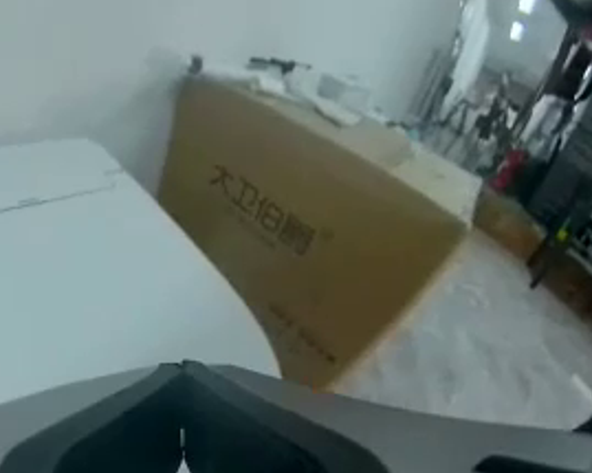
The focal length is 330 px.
Query: Which is closer to where the photo was taken from, the point at [36, 203] or the big cardboard box at [337, 243]?
Result: The point at [36, 203]
Query: Less than 20 centimeters between the lens and the white toilet at [60, 265]? Write 1 for yes and 0 for no.
Result: 0
Query: How far from the camera would you say the point at [348, 31] is?
Result: 151.1 centimeters
Query: Depth to the point at [370, 122], please.
Result: 117.9 centimeters
Query: What's the camera-distance offset of the point at [194, 298] beyond the point at [155, 333]?
Result: 7.4 centimeters
